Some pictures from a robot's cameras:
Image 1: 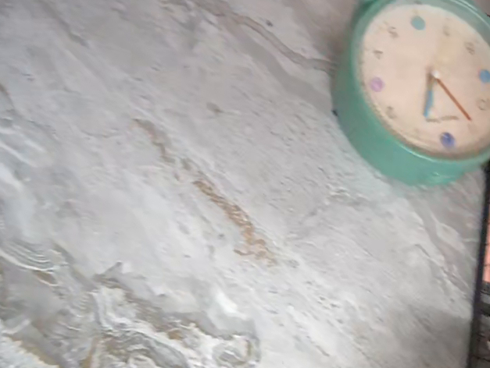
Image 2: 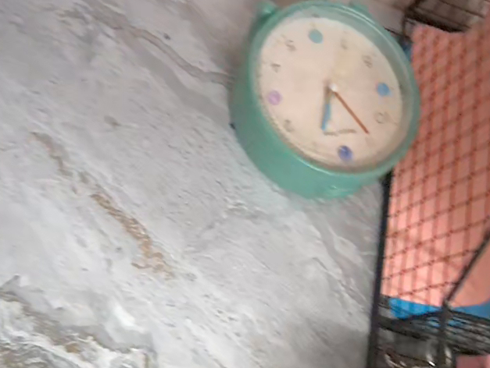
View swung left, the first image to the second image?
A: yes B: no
B
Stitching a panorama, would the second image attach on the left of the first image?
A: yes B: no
B
